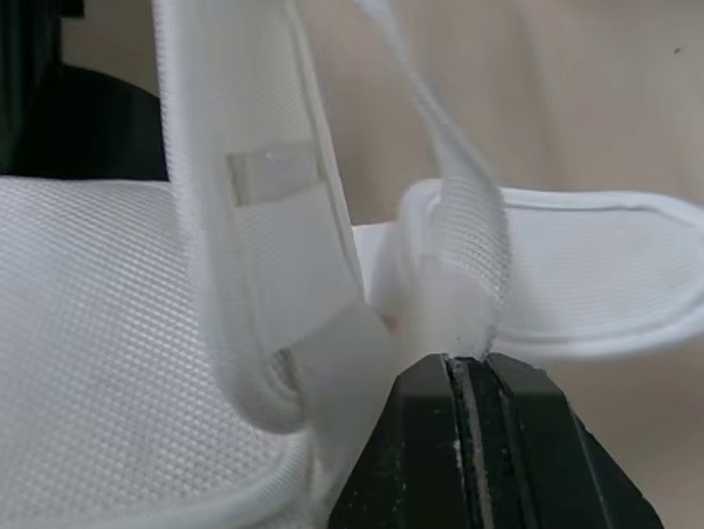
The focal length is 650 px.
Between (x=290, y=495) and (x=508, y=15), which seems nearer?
(x=290, y=495)

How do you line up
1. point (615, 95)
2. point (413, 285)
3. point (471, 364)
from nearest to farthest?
1. point (471, 364)
2. point (413, 285)
3. point (615, 95)

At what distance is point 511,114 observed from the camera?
0.215 m

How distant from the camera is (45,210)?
0.123 meters

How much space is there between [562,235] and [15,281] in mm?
116

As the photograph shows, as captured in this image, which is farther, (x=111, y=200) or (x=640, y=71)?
(x=640, y=71)

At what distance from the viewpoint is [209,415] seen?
92mm

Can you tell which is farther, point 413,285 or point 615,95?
point 615,95

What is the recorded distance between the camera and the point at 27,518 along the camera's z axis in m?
0.086

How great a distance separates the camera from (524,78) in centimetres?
22.6

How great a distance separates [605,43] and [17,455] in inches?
9.35

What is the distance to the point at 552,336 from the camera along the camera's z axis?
0.434ft

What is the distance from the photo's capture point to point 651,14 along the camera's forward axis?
259mm

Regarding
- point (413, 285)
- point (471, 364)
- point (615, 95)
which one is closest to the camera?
point (471, 364)

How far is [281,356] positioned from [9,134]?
0.308ft

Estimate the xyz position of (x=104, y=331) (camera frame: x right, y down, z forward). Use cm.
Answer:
(-3.9, 1.1, 10.5)

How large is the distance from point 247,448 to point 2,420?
37 mm

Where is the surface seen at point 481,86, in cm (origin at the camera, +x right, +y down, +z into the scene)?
(4.4, -6.0, 21.9)

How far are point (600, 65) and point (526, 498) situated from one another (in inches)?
8.53

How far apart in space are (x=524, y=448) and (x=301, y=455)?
0.112 feet

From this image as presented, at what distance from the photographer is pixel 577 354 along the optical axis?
131 millimetres

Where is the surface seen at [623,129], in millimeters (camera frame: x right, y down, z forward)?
(96, -47, 221)

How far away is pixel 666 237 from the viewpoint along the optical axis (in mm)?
152
